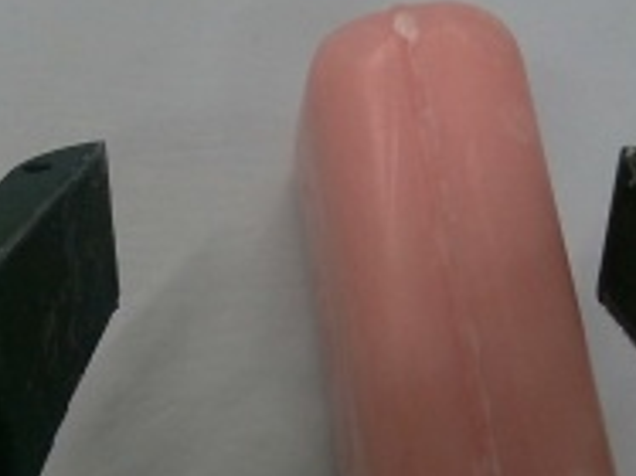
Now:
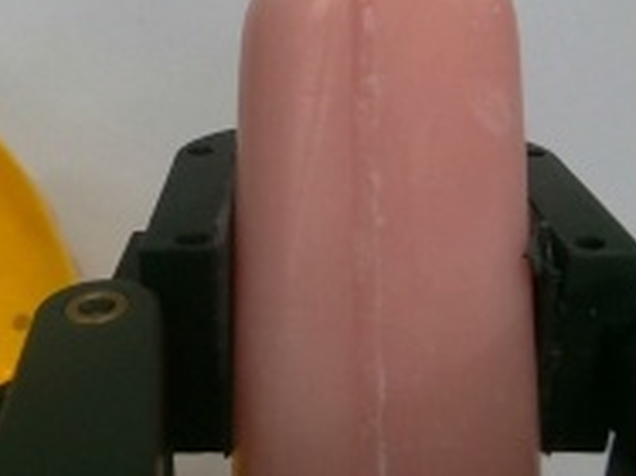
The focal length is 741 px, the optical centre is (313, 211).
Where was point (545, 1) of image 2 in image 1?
out of view
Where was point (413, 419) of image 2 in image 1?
moved
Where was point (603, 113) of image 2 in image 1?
out of view
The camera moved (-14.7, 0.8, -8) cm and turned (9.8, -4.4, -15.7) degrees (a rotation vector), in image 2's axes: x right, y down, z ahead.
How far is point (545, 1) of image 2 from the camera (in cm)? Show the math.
Same point in image 1: out of view, so can't triangulate
Depth ≈ 25.2 cm
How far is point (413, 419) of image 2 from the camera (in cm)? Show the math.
Same point in image 1: it moved, so can't triangulate
Depth ≈ 7.0 cm
